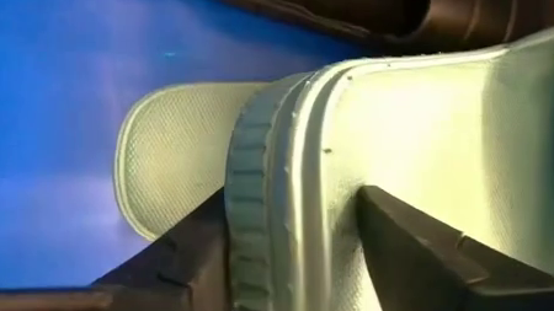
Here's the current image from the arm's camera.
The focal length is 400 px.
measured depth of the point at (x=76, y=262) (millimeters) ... 205
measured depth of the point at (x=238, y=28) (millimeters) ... 220
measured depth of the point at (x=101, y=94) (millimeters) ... 208
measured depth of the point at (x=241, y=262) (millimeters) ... 90
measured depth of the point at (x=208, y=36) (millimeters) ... 218
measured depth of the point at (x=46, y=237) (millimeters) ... 203
